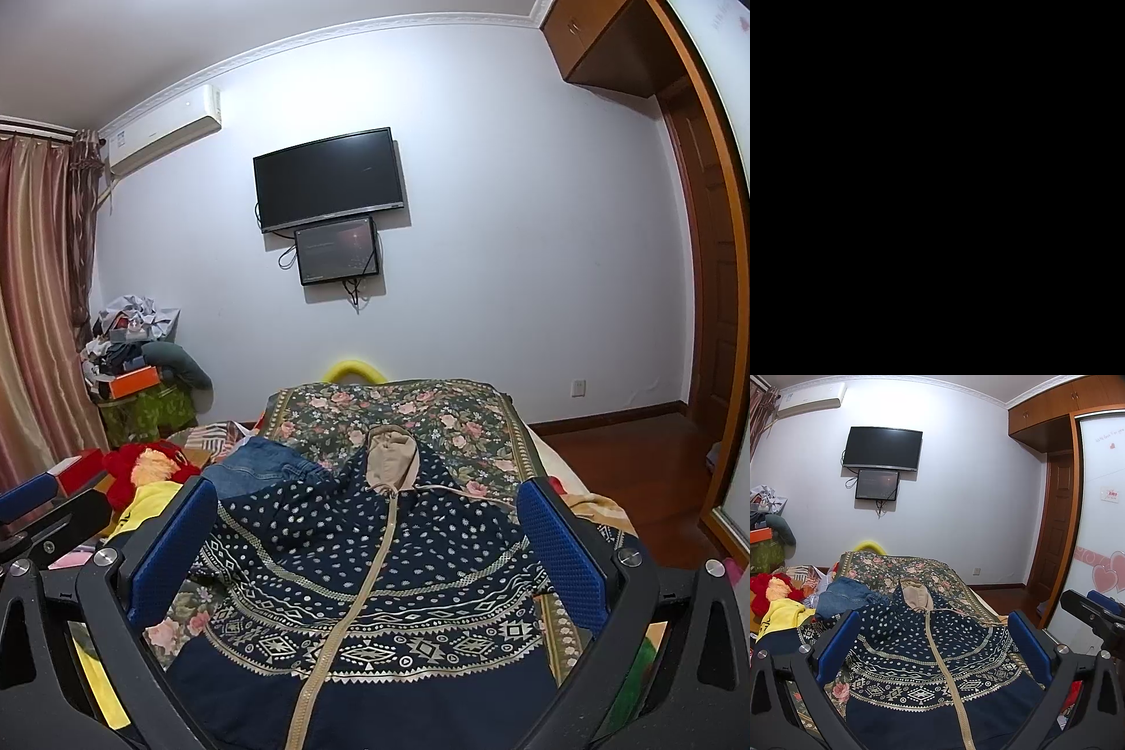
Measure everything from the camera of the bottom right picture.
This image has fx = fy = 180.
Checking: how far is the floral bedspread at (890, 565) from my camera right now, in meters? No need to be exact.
1.01m, roughly.
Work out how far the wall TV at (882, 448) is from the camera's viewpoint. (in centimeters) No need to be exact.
Somewhere near 135cm.
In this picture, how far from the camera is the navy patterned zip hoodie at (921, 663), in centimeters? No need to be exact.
37cm, roughly.
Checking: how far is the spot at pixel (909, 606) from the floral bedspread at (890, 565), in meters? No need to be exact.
They're about 0.43m apart.
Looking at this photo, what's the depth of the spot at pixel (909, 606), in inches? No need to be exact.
Close to 25in.
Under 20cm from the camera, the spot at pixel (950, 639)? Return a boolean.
false
